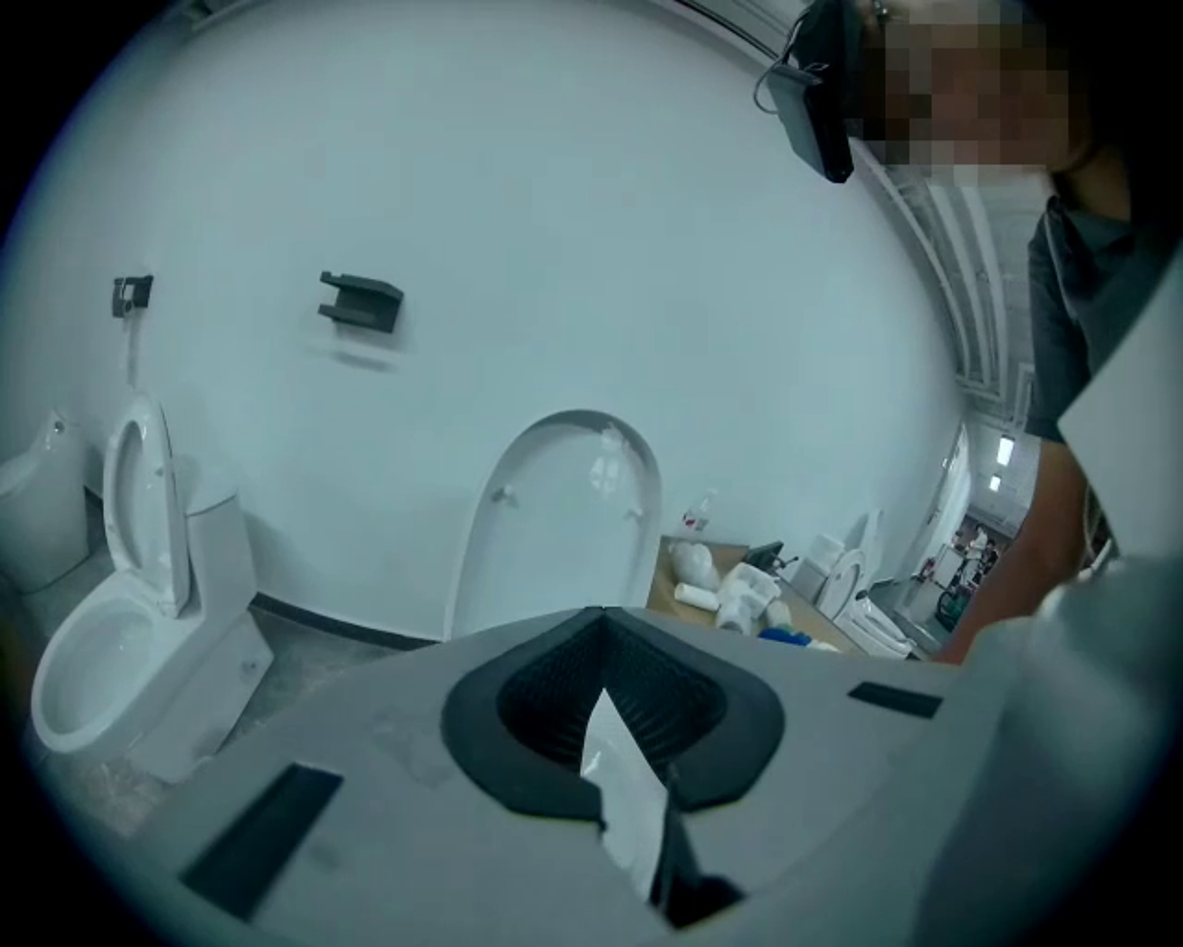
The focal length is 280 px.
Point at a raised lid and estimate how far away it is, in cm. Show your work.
Pixel: (555, 528)
Opposite edges: (469, 531), (661, 498)
Size in pixels = sqrt((661 - 469)**2 + (531 - 498)**2) = 195 px
Actual size ~ 35.5 cm
Depth = focal length * actual size / size in pixels = 280 * 35.5 / 195 = 51.0 cm
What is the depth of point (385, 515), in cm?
63.4
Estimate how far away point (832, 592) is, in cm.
87.3
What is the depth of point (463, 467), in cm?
64.9
